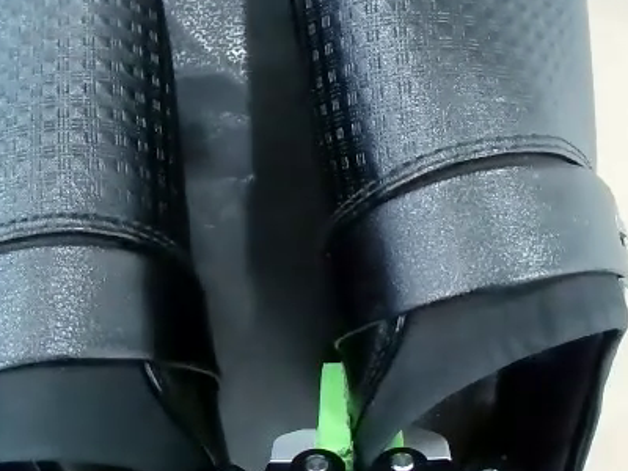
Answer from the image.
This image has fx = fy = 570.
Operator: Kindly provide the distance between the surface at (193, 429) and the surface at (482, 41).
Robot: Approximately 0.103 metres.
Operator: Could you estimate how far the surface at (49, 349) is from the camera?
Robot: Roughly 0.092 metres from the viewpoint.
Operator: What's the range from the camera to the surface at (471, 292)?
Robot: The depth is 0.105 metres.
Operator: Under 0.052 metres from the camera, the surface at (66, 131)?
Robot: no
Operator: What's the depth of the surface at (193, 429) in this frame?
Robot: Estimated at 0.111 metres.
